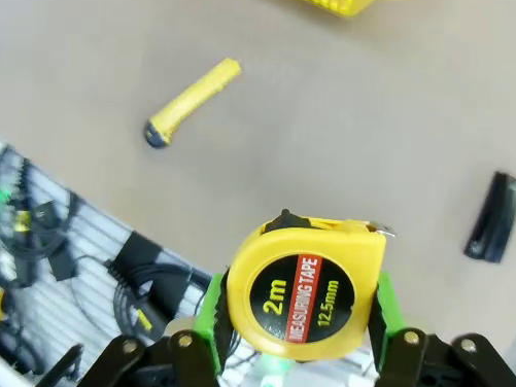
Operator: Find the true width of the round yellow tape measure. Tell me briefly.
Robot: The round yellow tape measure: about 0.053 metres.
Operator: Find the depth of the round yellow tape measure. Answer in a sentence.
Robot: The depth is 0.129 metres.
